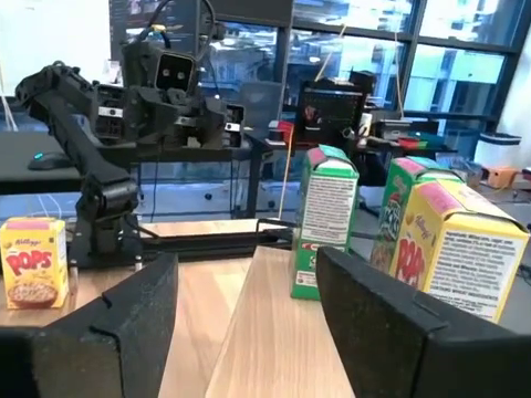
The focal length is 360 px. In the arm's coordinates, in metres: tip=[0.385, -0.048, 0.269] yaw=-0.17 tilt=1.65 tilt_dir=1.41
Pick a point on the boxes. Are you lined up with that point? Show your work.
Boxes: pixel (325, 221)
Going straight down, the gripper lands: below the image
Offset right in the image: about 0.080 m
Offset up in the image: about 0.177 m
Image right, in the arm's axes = (cos(yaw), sin(yaw)) = (cos(-0.17), sin(-0.17)) = (0.986, -0.169)
Image up, in the arm's axes = (-sin(yaw), cos(yaw)) = (0.169, 0.986)
Move = offset right * image right + offset up * image up = 0.080 * (0.986, -0.169) + 0.177 * (0.169, 0.986) = (0.109, 0.161) m
New position = tip + move = (0.385, -0.048) + (0.109, 0.161) = (0.494, 0.113) m
Distance to move = sqrt(0.109^2 + 0.161^2) = 0.194 m
Lined up (within 0.02 m)? 0.194 >= 0.02, so no
